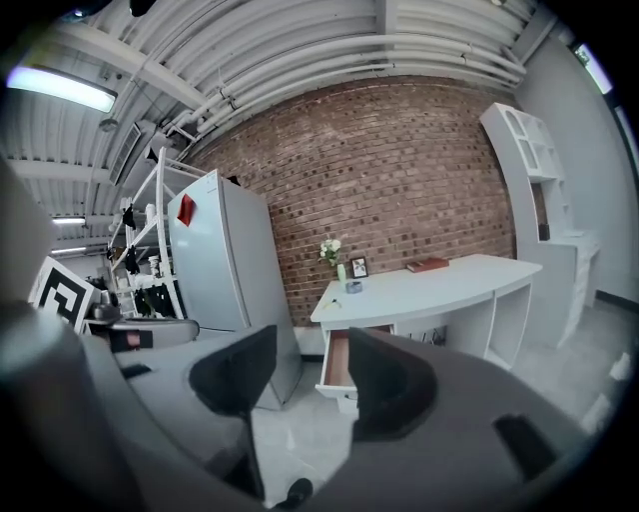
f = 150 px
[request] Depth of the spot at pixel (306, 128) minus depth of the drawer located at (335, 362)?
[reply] roughly 457 millimeters
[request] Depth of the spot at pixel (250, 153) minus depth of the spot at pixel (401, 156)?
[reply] roughly 229 millimeters
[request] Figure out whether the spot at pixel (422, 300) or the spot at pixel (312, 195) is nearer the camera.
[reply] the spot at pixel (422, 300)
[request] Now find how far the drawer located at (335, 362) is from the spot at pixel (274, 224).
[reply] roughly 1056 millimeters
